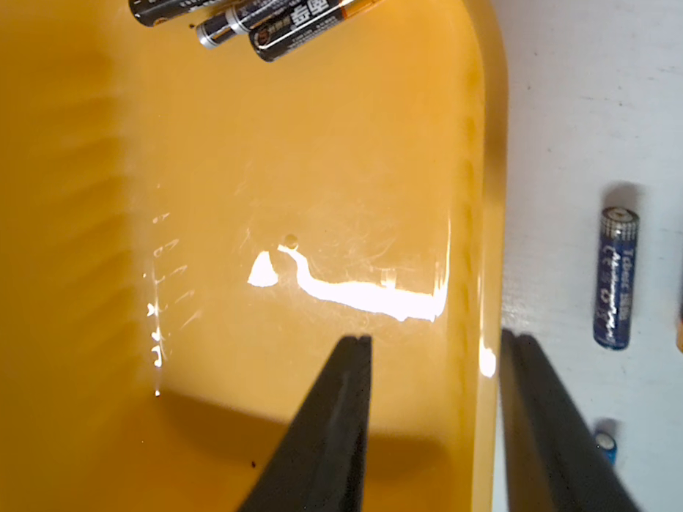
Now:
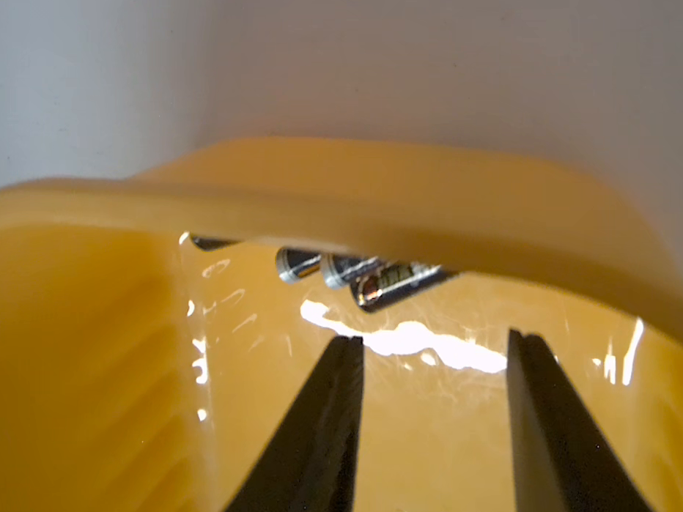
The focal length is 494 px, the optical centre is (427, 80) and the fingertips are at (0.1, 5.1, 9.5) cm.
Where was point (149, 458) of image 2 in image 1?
[89, 196]
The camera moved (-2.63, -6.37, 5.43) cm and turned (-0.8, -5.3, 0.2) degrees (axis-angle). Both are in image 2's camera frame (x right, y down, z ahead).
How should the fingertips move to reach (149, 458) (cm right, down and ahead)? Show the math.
Match in image 1: (89, 196)
Lens distortion: small
Corrected for the turn = (89, 196) rotated by (0.8, 5.3, -0.2) degrees = (154, 184)
Parallax in y = 184 − 458 = -274 px
Pixels from centre = 184 − 80 = 104 px
Depth = (focal length × move down − pixels from centre × move ahead) / parallax = (494 × (-6.37) − 104 × 5.43) / (-274) = (-3146.78 − 564.72) / (-274) = -3711.5 / (-274) = 13.5 cm
Right of the camera ≈ -7.6 cm
Down from the camera ≈ 9.7 cm
Offset = (right, down, depth) − fingertips = (-7.6, 9.7, 13.5) − (0.1, 5.1, 9.5) = (-7.7, 4.6, 4.0) cm
Between the fingers? no
